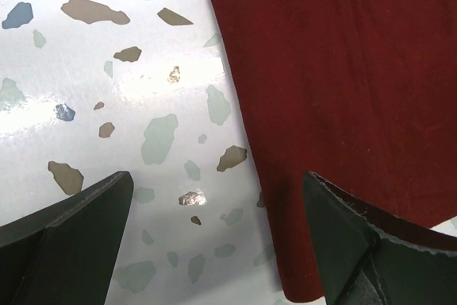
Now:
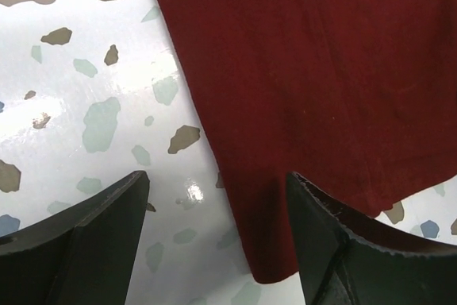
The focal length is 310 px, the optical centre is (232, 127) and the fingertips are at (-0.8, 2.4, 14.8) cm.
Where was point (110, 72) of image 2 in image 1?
[172, 91]
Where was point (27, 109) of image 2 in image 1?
[95, 118]
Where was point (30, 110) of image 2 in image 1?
[98, 119]
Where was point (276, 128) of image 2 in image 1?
[316, 155]
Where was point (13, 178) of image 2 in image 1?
[76, 182]
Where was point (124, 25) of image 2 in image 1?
[187, 49]
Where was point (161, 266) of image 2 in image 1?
[201, 277]
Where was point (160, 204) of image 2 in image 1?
[206, 218]
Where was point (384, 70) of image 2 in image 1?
[414, 109]
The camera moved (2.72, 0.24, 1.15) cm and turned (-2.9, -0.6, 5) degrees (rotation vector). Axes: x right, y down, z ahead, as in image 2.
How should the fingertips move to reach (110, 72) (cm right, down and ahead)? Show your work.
In image 1: (172, 91)
Lens distortion: small
Corrected for the turn = (172, 91) rotated by (2.9, 0.6, -5) degrees = (171, 80)
Disparity in x = 171 - 110 = 61 px
Pixels from centre = 171 - 232 = -61 px
Depth = (focal length × move right - pixels from centre × move ahead) / disparity = (310 × 2.72 - (-61) × 1.15) / 61 = (843.2 - (-70.15)) / 61 = 913.35 / 61 = 15.0 cm
Right of the camera = (x - centre x) × depth / focal length = (110 - 232) × 15.0 / 310 = -5.9 cm
Down from the camera = (y - centre y) × depth / focal length = (72 - 127) × 15.0 / 310 = -2.7 cm
Offset = (right, down, depth) - fingertips = (-5.9, -2.7, 15.0) - (-0.8, 2.4, 14.8) = (-5.1, -5.1, 0.2) cm
If I closed now, would that point be between the fingertips? no
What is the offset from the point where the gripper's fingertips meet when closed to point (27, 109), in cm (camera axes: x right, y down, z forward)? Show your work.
In image 1: (95, 118)
Lens distortion: small
Corrected for the turn = (95, 118) rotated by (2.9, 0.6, -5) degrees = (98, 114)
Disparity in x = 98 - 27 = 71 px
Pixels from centre = 98 - 232 = -134 px
Depth = (focal length × move right - pixels from centre × move ahead) / disparity = (310 × 2.72 - (-134) × 1.15) / 71 = (843.2 - (-154.1)) / 71 = 997.3 / 71 = 14.0 cm
Right of the camera = (x - centre x) × depth / focal length = (27 - 232) × 14.0 / 310 = -9.3 cm
Down from the camera = (y - centre y) × depth / focal length = (109 - 127) × 14.0 / 310 = -0.8 cm
Offset = (right, down, depth) - fingertips = (-9.3, -0.8, 14.0) - (-0.8, 2.4, 14.8) = (-8.5, -3.2, -0.8) cm
If I closed now, would that point be between the fingertips? no
